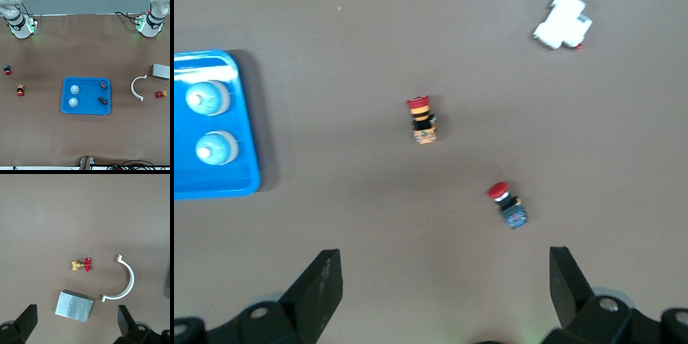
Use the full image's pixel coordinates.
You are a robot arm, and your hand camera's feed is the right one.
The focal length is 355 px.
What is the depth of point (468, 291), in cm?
67.8
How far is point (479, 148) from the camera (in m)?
0.62
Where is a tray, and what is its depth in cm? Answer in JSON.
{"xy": [211, 183], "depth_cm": 67.6}
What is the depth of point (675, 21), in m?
0.56
